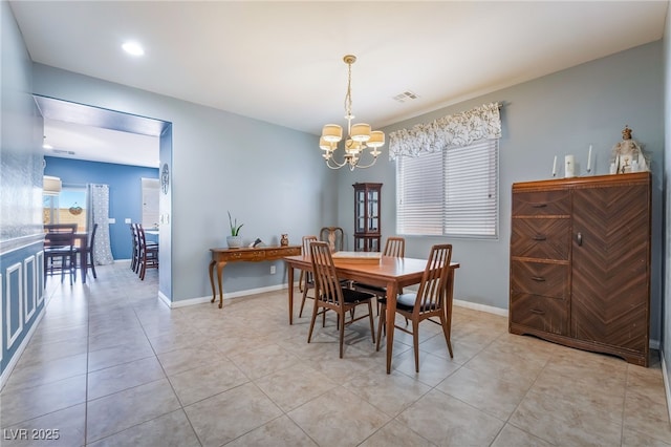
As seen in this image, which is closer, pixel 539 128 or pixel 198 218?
pixel 539 128

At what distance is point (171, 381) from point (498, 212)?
142 inches

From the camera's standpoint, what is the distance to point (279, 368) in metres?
2.22

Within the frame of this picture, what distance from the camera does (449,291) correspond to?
2604 millimetres

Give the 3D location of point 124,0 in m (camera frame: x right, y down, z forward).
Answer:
(-1.51, -1.59, 2.10)

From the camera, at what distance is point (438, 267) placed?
2340 millimetres

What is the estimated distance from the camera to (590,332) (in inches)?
96.6

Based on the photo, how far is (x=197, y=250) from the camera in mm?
4016

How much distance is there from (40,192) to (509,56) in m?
5.02

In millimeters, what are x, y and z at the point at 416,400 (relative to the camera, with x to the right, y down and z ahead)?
(503, 1094, 1823)

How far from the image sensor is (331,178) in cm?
556

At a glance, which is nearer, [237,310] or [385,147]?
[237,310]

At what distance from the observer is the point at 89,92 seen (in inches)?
126

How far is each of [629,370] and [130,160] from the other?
9139 millimetres

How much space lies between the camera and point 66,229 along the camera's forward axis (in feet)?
18.7

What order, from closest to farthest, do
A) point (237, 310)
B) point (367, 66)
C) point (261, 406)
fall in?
point (261, 406) < point (367, 66) < point (237, 310)

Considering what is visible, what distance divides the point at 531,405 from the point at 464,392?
364 mm

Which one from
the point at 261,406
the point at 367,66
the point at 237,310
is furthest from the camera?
the point at 237,310

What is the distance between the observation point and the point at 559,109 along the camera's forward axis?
3064 mm

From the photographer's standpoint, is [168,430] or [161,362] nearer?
[168,430]

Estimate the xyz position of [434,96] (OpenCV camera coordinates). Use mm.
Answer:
(1242, -1597, 3691)

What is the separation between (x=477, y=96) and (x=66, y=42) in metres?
4.26

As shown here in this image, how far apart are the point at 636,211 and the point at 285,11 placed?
3074 mm
